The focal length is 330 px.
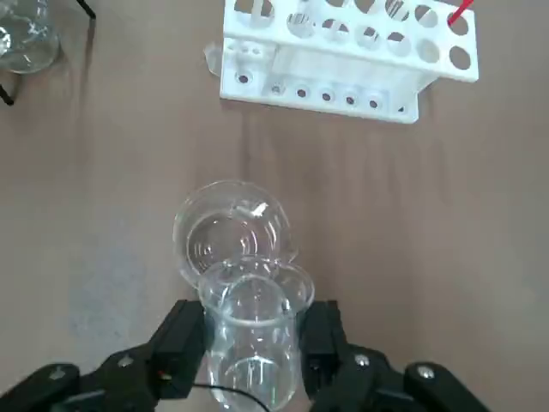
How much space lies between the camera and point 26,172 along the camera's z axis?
0.29m

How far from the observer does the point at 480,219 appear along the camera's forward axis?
37.6 centimetres

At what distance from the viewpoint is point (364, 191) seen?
0.35 m

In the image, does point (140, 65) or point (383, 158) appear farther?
point (383, 158)

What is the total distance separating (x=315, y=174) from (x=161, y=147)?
0.503 ft

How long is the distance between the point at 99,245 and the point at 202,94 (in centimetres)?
17.3

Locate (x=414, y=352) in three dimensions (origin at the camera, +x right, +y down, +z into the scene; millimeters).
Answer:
(138, 143, 330)

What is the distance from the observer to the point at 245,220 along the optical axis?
11.97 inches

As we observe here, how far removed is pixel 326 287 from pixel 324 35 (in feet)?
0.73

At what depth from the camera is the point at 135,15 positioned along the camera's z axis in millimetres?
333

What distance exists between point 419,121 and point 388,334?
23.9 centimetres

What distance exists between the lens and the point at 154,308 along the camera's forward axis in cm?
28.8

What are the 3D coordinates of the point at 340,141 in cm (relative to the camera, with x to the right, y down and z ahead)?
(6.7, -7.3, 35.6)

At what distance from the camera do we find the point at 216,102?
1.097 feet

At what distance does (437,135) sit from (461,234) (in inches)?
4.62

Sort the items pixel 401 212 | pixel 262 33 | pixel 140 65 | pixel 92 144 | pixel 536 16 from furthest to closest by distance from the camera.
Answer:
pixel 536 16, pixel 401 212, pixel 140 65, pixel 92 144, pixel 262 33

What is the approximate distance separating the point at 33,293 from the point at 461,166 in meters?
0.45

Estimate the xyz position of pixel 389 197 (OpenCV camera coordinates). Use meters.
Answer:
(0.121, -0.013, 0.356)

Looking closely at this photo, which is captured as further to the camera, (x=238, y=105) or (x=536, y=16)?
(x=536, y=16)

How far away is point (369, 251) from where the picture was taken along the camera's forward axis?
340mm

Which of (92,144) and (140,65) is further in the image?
(140,65)

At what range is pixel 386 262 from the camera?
0.34 m

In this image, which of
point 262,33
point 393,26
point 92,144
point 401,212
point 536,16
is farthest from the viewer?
point 536,16
